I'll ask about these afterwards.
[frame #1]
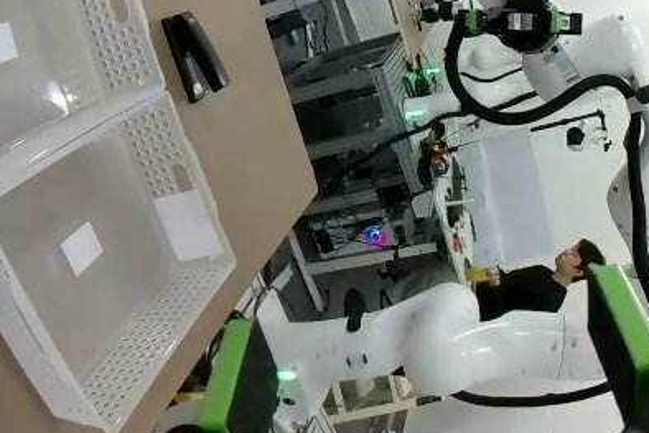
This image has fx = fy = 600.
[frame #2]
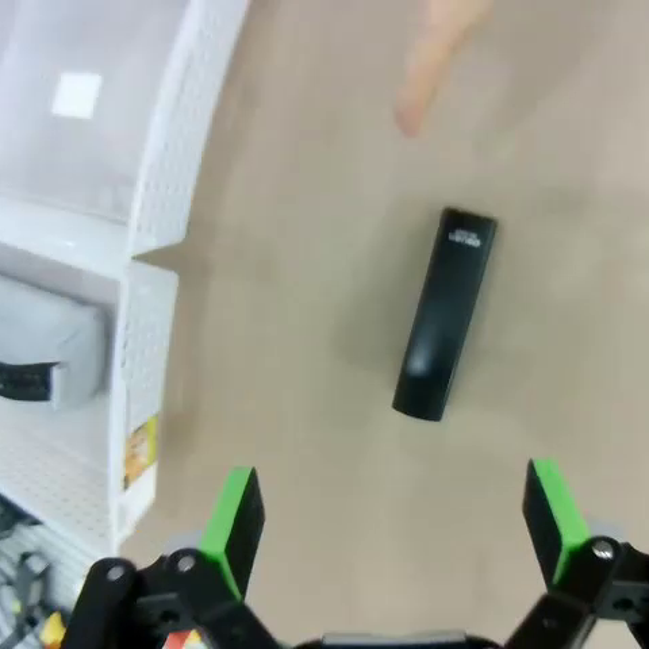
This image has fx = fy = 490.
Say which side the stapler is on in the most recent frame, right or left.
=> right
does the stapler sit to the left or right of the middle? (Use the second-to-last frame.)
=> left
